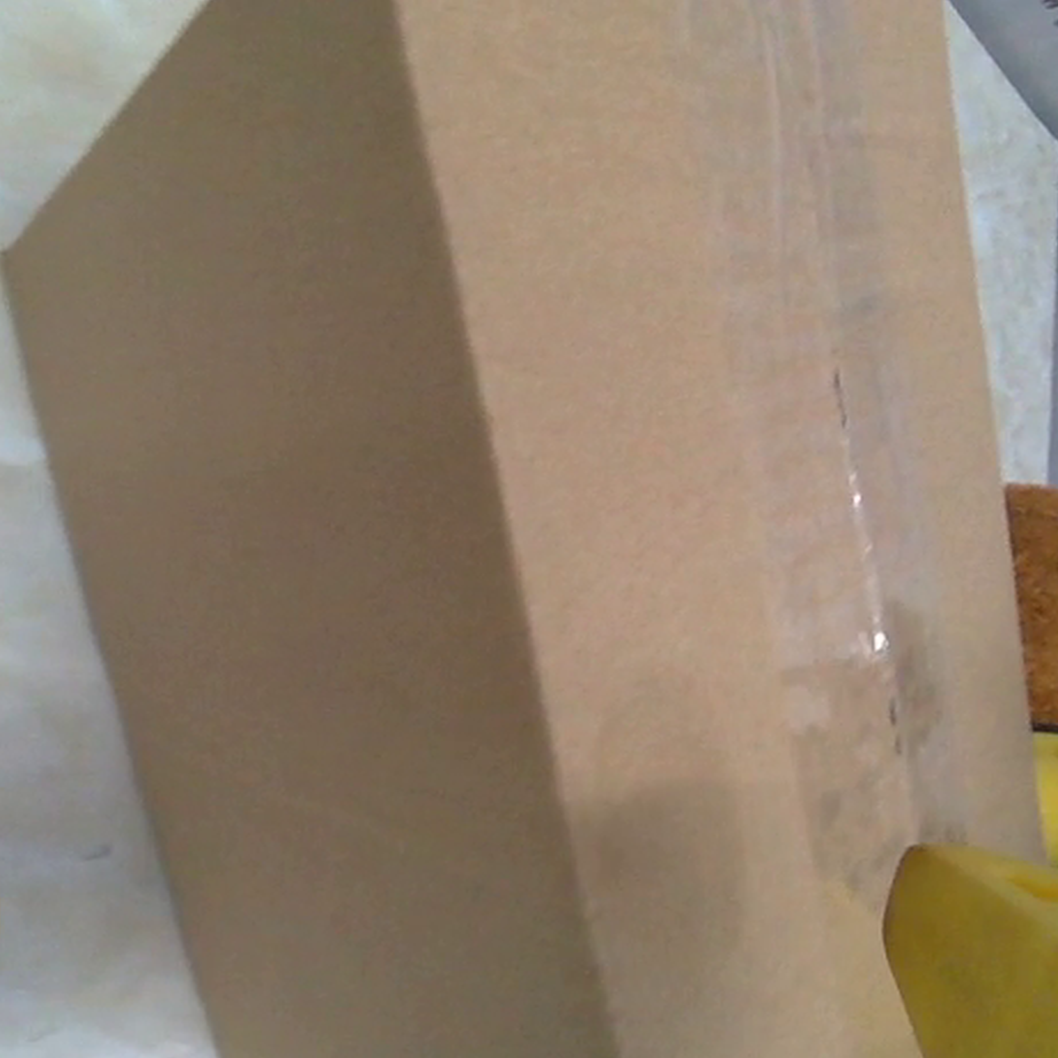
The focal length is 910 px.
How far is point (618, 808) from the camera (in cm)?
10.5
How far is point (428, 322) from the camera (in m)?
0.099
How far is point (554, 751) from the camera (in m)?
0.100
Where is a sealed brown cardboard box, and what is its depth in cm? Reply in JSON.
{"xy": [469, 549], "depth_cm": 10.3}
